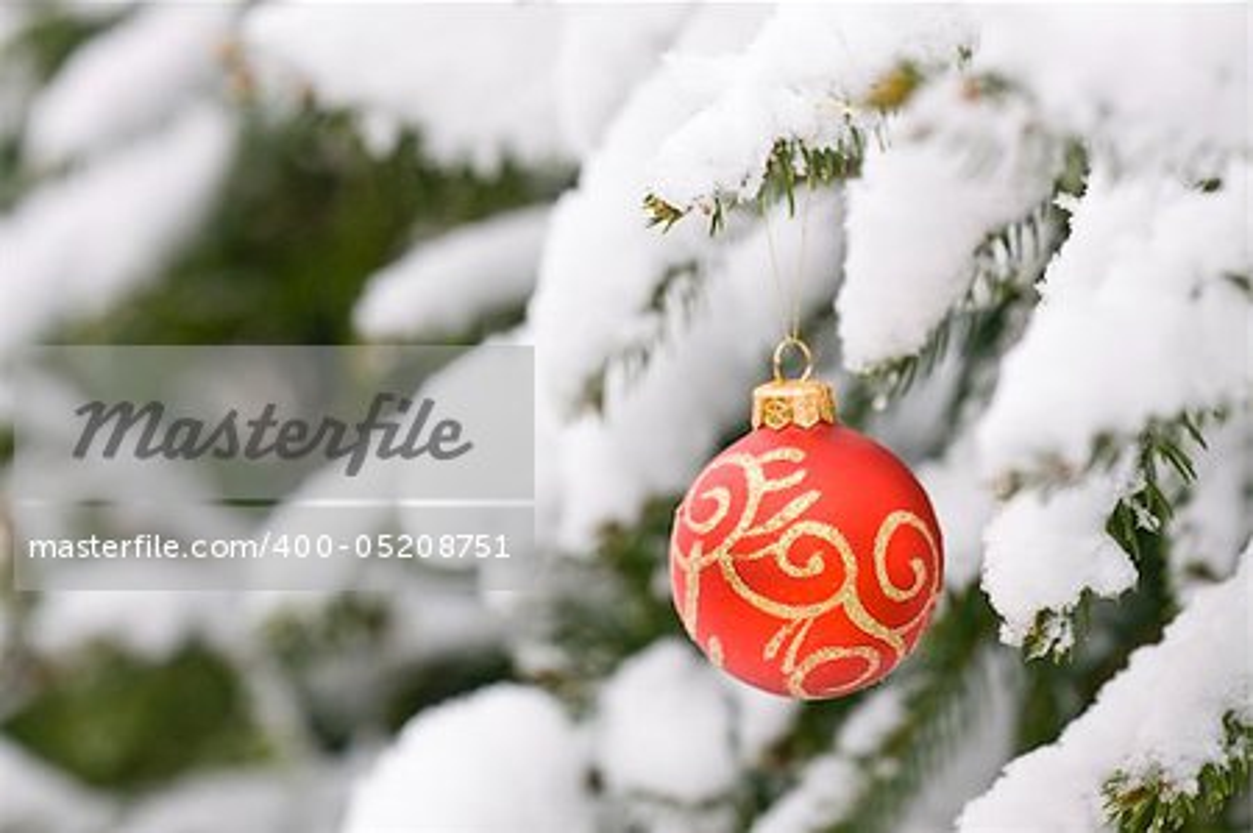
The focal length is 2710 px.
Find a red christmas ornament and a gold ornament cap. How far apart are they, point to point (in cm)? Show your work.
Red christmas ornament: pixel (806, 550), depth: about 55.9 cm
Gold ornament cap: pixel (792, 394), depth: about 58.2 cm
Difference in the image plane: about 3.2 cm
Depth difference = 58.2 - 55.9 = 2.3 cm
Straight-line distance = sqrt(difference in the image plane^2 + depth difference^2) = sqrt(3.2^2 + 2.3^2) = 3.9 cm
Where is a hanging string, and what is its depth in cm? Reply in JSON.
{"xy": [797, 274], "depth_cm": 66.4}
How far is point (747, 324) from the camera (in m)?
0.736
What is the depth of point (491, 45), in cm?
80.7
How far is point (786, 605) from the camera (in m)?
0.561
